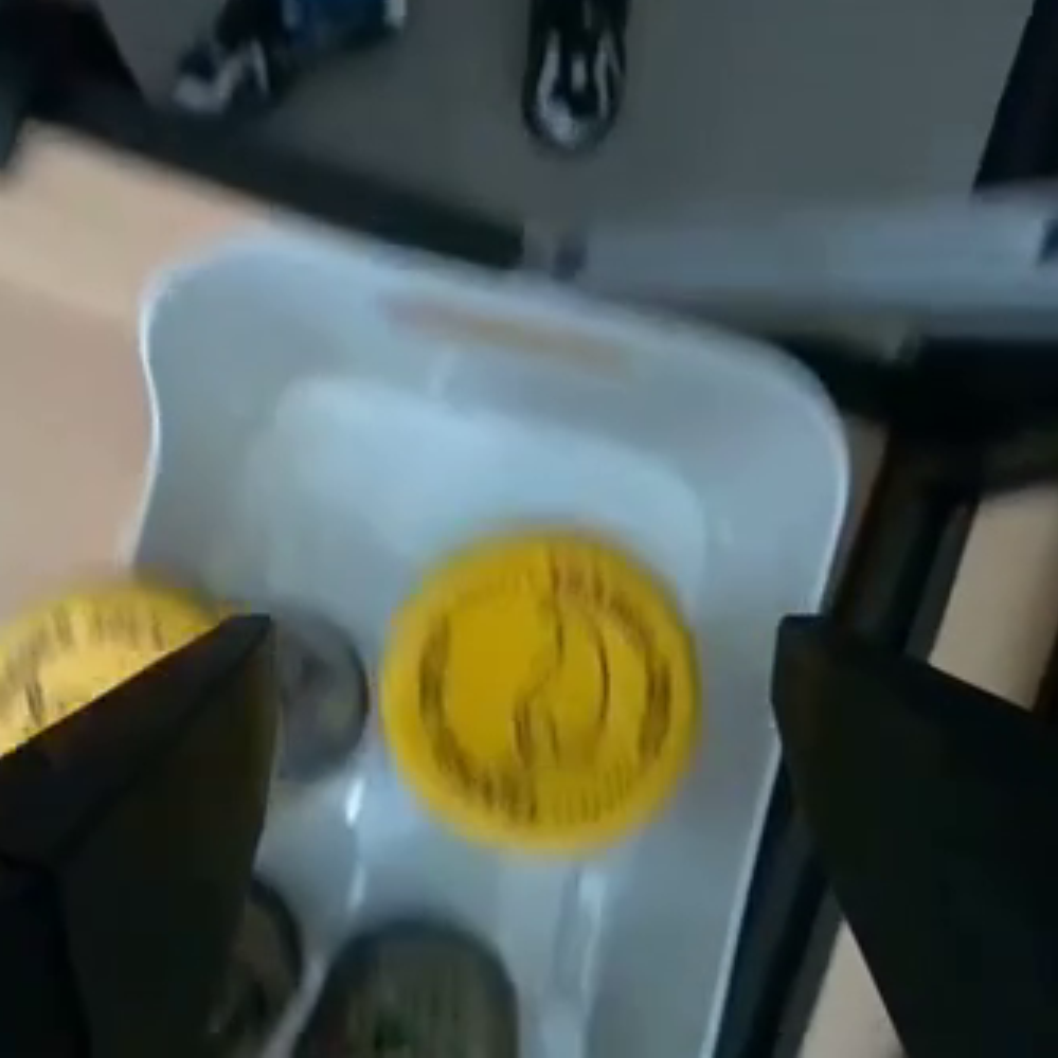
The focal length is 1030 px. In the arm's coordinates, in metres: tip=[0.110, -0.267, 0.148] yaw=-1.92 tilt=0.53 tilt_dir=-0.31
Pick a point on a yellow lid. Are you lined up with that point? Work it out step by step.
Yellow lid: pixel (538, 671)
Spot straight below the gripper: (507, 678)
Error right in the picture ≈ 0.005 m
Error up in the picture ≈ 0.001 m
Picture right, in the arm's axes = (cos(yaw), sin(yaw)) = (cos(-1.92), sin(-1.92)) = (-0.342, -0.940)
Picture up, in the arm's axes = (-sin(yaw), cos(yaw)) = (0.940, -0.342)
Move = error right × picture right + error up × picture up = 0.005 × (-0.342, -0.940) + 0.001 × (0.940, -0.342) = (-0.001, -0.005) m
New position = tip + move = (0.110, -0.267) + (-0.001, -0.005) = (0.109, -0.272) m
Distance to move = √((-0.001)² + (-0.005)²) = 0.005 m
Lined up (within 0.02 m)? 0.005 < 0.02, so yes
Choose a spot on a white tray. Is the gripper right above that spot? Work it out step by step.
White tray: pixel (411, 405)
Spot straight below the gripper: (507, 678)
Error right in the picture ≈ -0.019 m
Error up in the picture ≈ 0.072 m
Picture right, in the arm's axes = (cos(yaw), sin(yaw)) = (cos(-1.92), sin(-1.92)) = (-0.342, -0.940)
Picture up, in the arm's axes = (-sin(yaw), cos(yaw)) = (0.940, -0.342)
Move = error right × picture right + error up × picture up = -0.019 × (-0.342, -0.940) + 0.072 × (0.940, -0.342) = (0.074, -0.007) m
New position = tip + move = (0.110, -0.267) + (0.074, -0.007) = (0.184, -0.274) m
Distance to move = √(0.074² + (-0.007)²) = 0.074 m
Lined up (within 0.02 m)? 0.074 ≥ 0.02, so no
